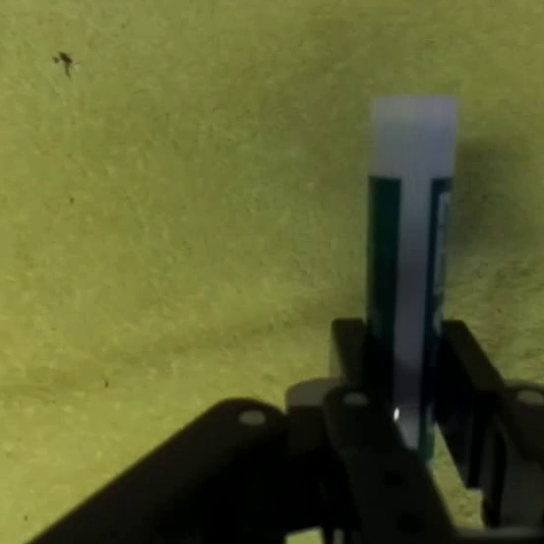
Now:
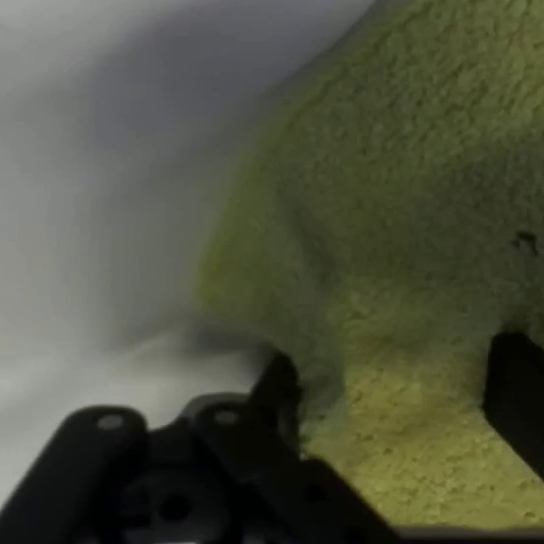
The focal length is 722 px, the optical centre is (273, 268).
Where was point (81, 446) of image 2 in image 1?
on the gripper
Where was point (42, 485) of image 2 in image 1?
on the gripper
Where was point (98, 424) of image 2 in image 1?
on the gripper
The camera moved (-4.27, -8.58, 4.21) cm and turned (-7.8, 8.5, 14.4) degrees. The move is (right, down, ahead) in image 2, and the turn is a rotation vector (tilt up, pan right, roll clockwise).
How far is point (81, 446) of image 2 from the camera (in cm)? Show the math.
Same point in image 1: it moves with the camera, so can't triangulate
Depth by eye ≈ 11.2 cm
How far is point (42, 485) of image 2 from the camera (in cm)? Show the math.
Same point in image 1: it moves with the camera, so can't triangulate
Depth by eye ≈ 10.2 cm
